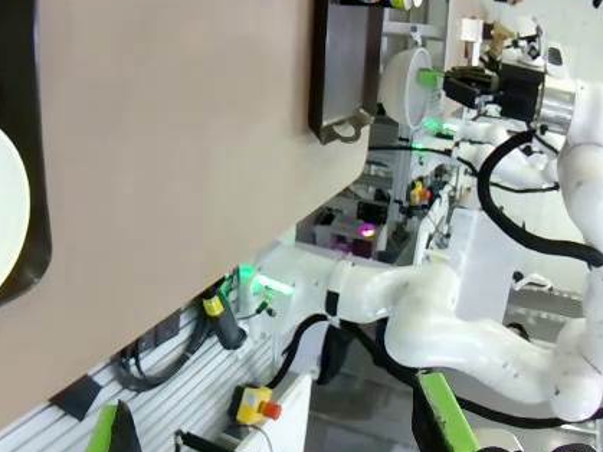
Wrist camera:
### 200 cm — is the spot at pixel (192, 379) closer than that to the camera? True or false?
True

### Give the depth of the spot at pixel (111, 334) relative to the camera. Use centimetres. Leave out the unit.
54.2

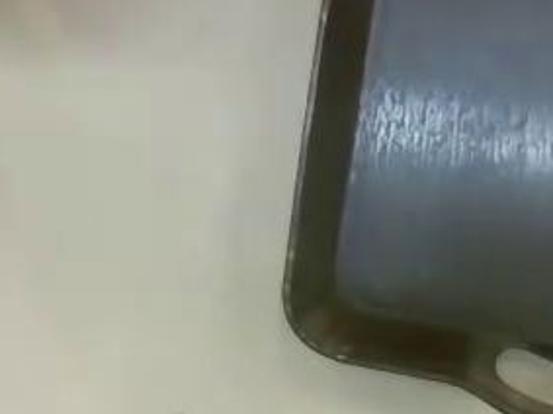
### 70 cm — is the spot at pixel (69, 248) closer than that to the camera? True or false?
True

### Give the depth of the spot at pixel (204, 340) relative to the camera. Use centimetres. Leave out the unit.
36.0

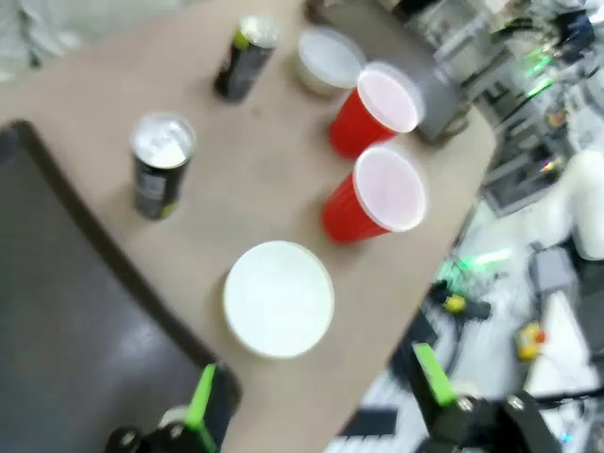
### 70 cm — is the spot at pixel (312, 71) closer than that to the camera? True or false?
True

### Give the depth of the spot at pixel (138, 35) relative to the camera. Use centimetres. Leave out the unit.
38.8

